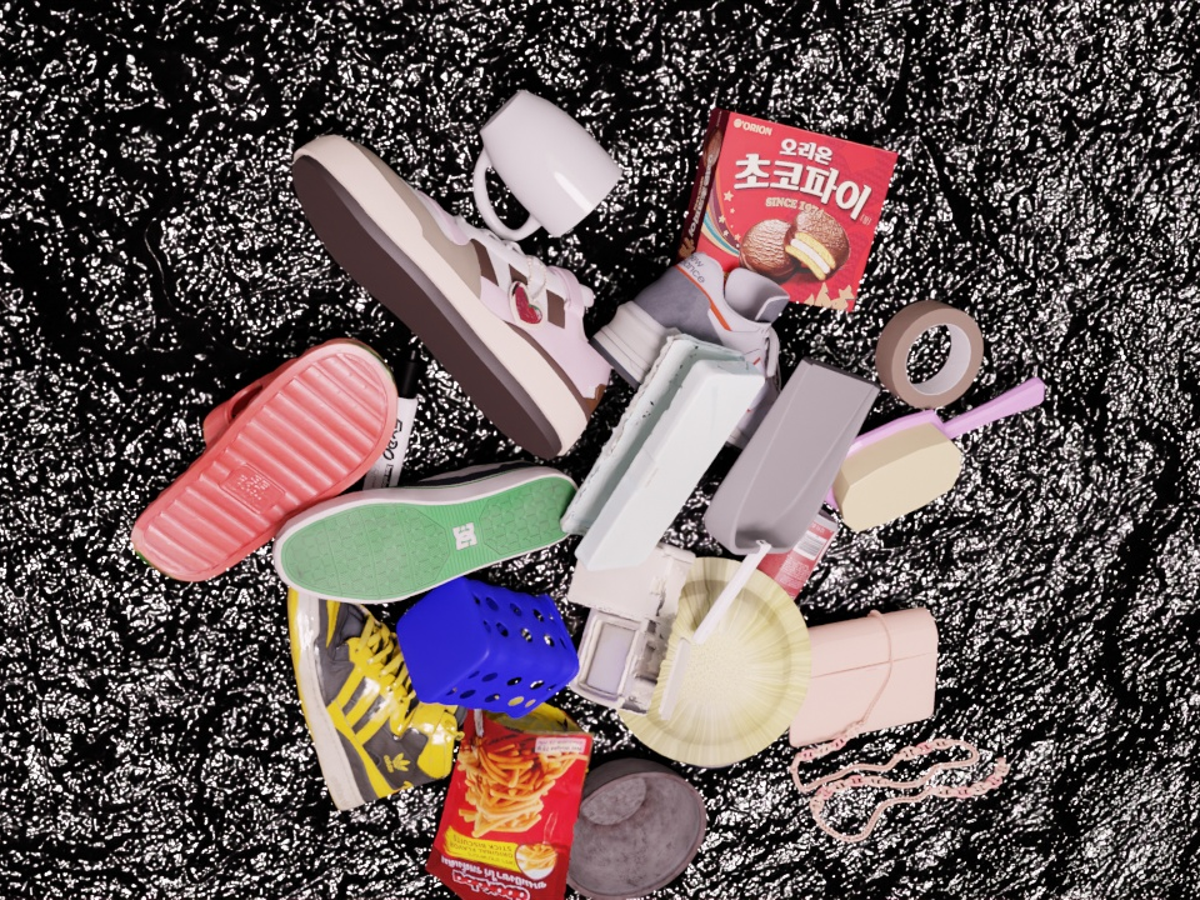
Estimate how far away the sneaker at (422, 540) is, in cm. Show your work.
Opposite edges: (272, 558), (575, 494)
Real size across the view ≈ 24.1 cm
Size in the image = √((575 - 272)² + (558 - 494)²) = 310 px
Focal length ≈ 1150 px
Depth = focal length × real size / size in the image = 1150 × 24.1 / 310 = 89.4 cm
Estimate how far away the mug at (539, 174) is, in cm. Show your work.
Opposite edges: (485, 222), (582, 126)
Real size across the view ≈ 10.0 cm
Size in the image = √((582 - 485)² + (222 - 126)²) = 136 px
Depth = focal length × real size / size in the image = 1150 × 10.0 / 136 = 84.6 cm
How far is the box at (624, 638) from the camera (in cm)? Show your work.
Opposite edges: (662, 543), (611, 708)
Real size across the view ≈ 13.9 cm
Size in the image = √((662 - 611)² + (708 - 543)²) = 173 px
Depth = focal length × real size / size in the image = 1150 × 13.9 / 173 = 92.4 cm
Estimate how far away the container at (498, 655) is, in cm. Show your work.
Opposite edges: (400, 648), (576, 648)
Real size across the view ≈ 14.2 cm
Size in the image = 576 - 400 = 176 px
Depth = focal length × real size / size in the image = 1150 × 14.2 / 176 = 92.8 cm
